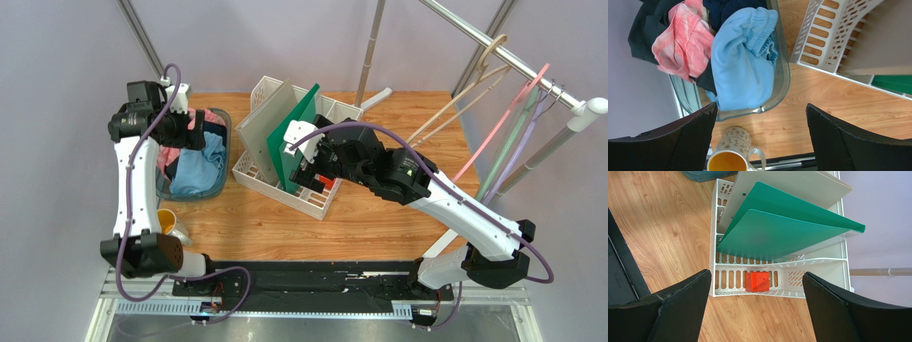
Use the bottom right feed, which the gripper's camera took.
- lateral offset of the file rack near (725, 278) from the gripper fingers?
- Just about 10.2 cm left.
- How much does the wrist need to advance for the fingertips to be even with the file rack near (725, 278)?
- Approximately 17.3 cm.
